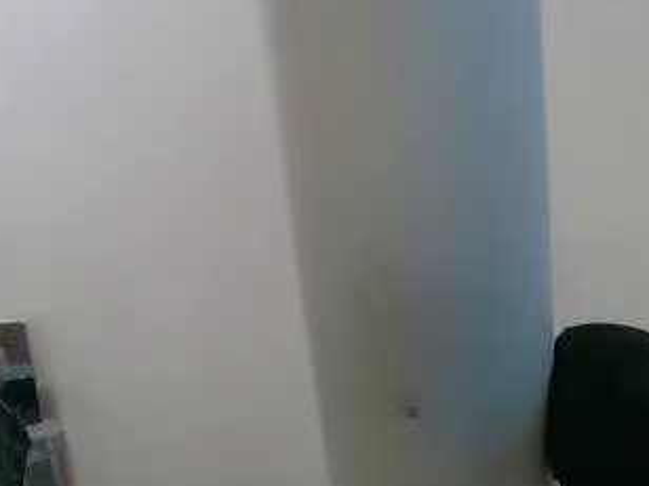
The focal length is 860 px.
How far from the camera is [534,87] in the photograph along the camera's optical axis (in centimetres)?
8.7

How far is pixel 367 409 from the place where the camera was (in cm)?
8.9

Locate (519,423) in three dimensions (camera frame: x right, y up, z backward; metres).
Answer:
(0.020, -0.019, -0.091)

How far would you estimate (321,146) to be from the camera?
0.276 ft

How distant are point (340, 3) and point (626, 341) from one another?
4.8 centimetres

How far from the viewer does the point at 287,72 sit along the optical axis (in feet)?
0.278

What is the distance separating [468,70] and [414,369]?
1.13 inches

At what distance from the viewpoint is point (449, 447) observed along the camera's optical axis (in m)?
0.088

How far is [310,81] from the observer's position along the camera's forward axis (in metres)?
0.083

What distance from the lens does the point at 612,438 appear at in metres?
0.087

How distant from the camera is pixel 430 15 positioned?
7.9 cm

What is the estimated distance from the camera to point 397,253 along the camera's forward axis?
0.084m

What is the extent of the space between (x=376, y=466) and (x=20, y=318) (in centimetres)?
101.1

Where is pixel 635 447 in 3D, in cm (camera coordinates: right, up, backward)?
(3.0, -2.0, -8.4)

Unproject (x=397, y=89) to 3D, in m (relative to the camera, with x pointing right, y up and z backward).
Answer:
(0.006, 0.014, -0.080)

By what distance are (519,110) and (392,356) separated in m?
0.026
